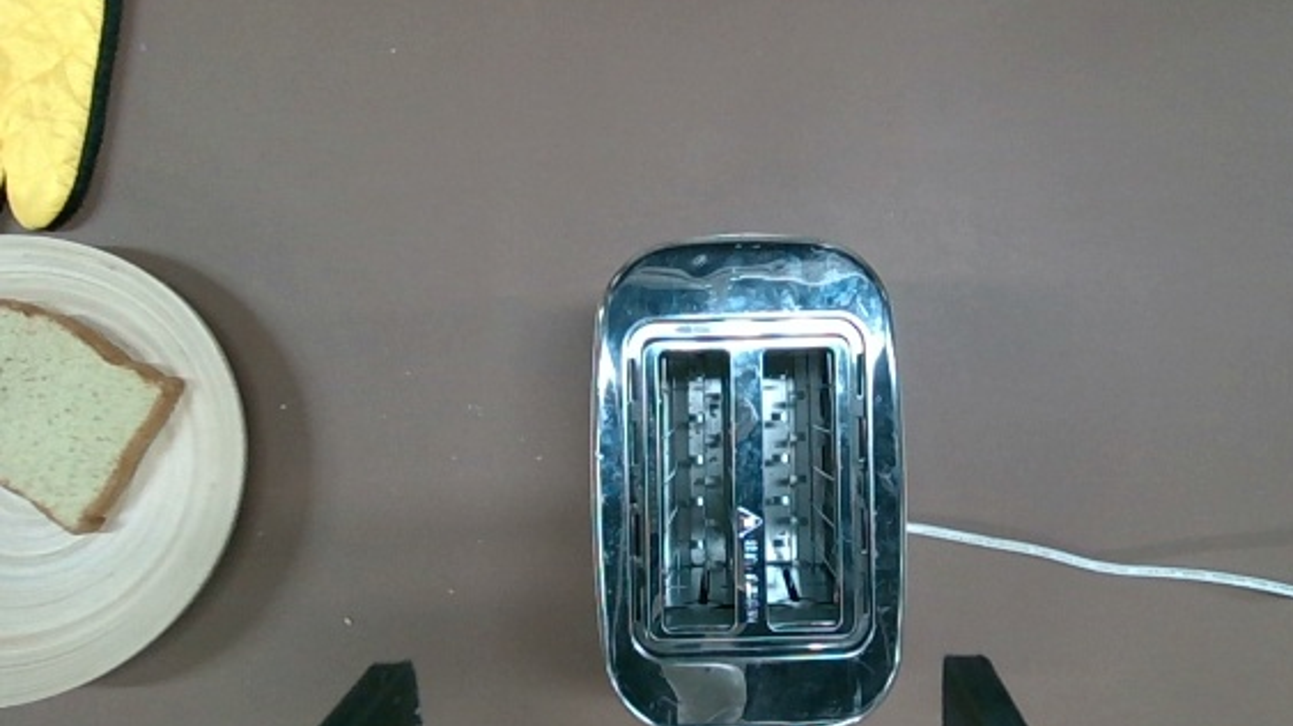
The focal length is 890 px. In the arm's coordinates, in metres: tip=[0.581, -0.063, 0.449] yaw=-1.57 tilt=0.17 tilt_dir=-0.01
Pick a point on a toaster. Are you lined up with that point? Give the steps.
Toaster: pixel (749, 483)
Spot straight below the gripper: (716, 490)
Gap right in the image ≈ 0.018 m
Gap up in the image ≈ 0.009 m
Image right, in the arm's axes = (cos(yaw), sin(yaw)) = (cos(-1.57), sin(-1.57)) = (0.001, -1.000)
Image up, in the arm's axes = (-sin(yaw), cos(yaw)) = (1.000, 0.001)
Move = gap right × image right + gap up × image up = 0.018 × (0.001, -1.000) + 0.009 × (1.000, 0.001) = (0.009, -0.018) m
New position = tip + move = (0.581, -0.063) + (0.009, -0.018) = (0.590, -0.081) m
Distance to move = √(0.009² + (-0.018)²) = 0.02012 m
Lined up (within 0.02 m)? 0.02012 ≥ 0.02, so no
